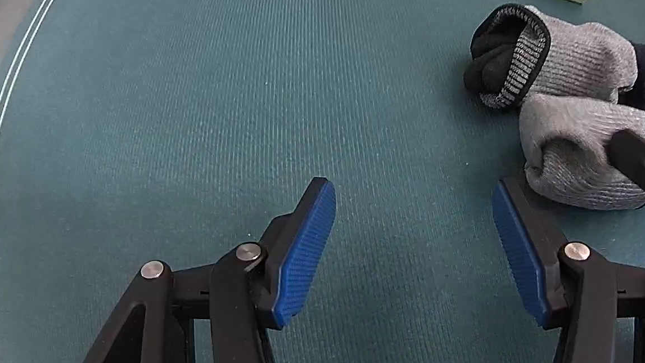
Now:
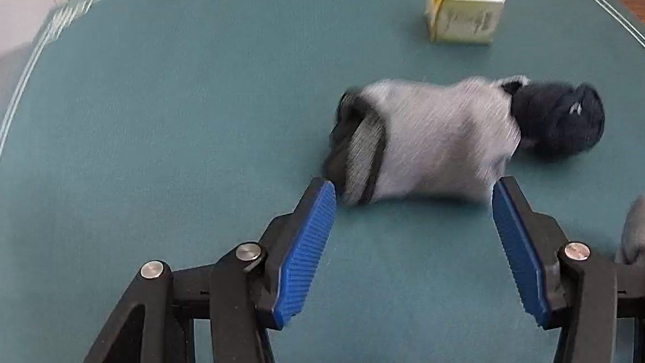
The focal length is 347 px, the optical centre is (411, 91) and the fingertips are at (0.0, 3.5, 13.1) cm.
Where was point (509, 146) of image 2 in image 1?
[632, 79]
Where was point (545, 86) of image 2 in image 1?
[640, 45]
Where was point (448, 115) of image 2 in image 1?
[588, 44]
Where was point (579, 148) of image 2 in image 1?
out of view
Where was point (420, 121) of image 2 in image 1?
[568, 43]
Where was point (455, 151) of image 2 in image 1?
[594, 73]
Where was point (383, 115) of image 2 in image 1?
[547, 28]
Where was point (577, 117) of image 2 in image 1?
out of view
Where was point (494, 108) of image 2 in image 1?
[623, 45]
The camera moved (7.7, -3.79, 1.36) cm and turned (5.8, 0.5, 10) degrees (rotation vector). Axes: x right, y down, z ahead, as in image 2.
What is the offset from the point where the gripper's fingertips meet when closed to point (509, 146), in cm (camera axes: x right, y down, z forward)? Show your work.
Match in image 1: (632, 79)
Lens distortion: too large to triangulate
Estimated depth ≈ 15.6 cm
Right of the camera ≈ 4.6 cm
Down from the camera ≈ 2.5 cm
From the fingertips = (right, down, depth) - fingertips = (4.6, 2.5, 15.6) - (0.0, 3.5, 13.1) = (4.6, -1.0, 2.5) cm
Would the fingertips close on that exact spot? no
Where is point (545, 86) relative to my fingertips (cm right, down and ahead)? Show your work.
Match in image 1: (640, 45)
Lens distortion: too large to triangulate
Estimated depth ≈ 20.4 cm
Right of the camera ≈ 8.3 cm
Down from the camera ≈ -0.3 cm
From the fingertips = (right, down, depth) - fingertips = (8.3, -0.3, 20.4) - (0.0, 3.5, 13.1) = (8.3, -3.8, 7.3) cm
Would the fingertips close on that exact spot? no
